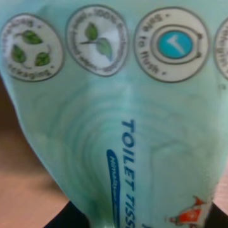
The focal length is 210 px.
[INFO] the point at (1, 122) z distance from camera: 8 cm
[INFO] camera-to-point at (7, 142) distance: 9 cm
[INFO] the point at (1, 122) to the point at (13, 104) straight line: 1 cm
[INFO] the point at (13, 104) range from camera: 8 cm
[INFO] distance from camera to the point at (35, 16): 7 cm
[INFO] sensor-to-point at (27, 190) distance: 10 cm
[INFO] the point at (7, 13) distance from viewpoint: 7 cm
